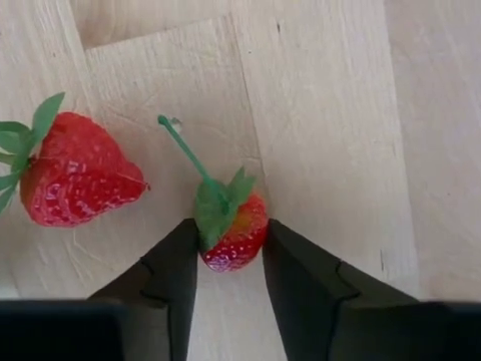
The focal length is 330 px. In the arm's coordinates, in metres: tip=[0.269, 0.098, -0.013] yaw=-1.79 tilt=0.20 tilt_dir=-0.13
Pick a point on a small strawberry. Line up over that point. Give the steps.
Small strawberry: at (231, 230)
Going straight down, the gripper lands at: (233, 234)
Gap right in the picture: about -0.002 m
Gap up in the picture: about 0.007 m
Picture right, in the arm's axes = (cos(yaw), sin(yaw)) = (cos(-1.79), sin(-1.79)) = (-0.217, -0.976)
Picture up, in the arm's axes = (-sin(yaw), cos(yaw)) = (0.976, -0.217)
Move = gap right * picture right + gap up * picture up = -0.002 * (-0.217, -0.976) + 0.007 * (0.976, -0.217) = (0.007, 0.000) m
Goal = tip + move = (0.269, 0.098) + (0.007, 0.000) = (0.276, 0.098) m
Distance to move = sqrt(0.007^2 + 0.000^2) = 0.007 m
Lined up to begin with (within 0.02 m)? 0.007 < 0.02, so yes
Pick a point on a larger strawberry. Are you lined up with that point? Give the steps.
Larger strawberry: at (78, 175)
Going straight down, the gripper lands at: (233, 234)
Gap right in the picture: about -0.041 m
Gap up in the picture: about 0.024 m
Picture right, in the arm's axes = (cos(yaw), sin(yaw)) = (cos(-1.79), sin(-1.79)) = (-0.217, -0.976)
Picture up, in the arm's axes = (-sin(yaw), cos(yaw)) = (0.976, -0.217)
Move = gap right * picture right + gap up * picture up = -0.041 * (-0.217, -0.976) + 0.024 * (0.976, -0.217) = (0.032, 0.035) m
Goal = tip + move = (0.269, 0.098) + (0.032, 0.035) = (0.301, 0.133) m
Distance to move = sqrt(0.032^2 + 0.035^2) = 0.047 m
Lined up (within 0.02 m)? 0.047 >= 0.02, so no
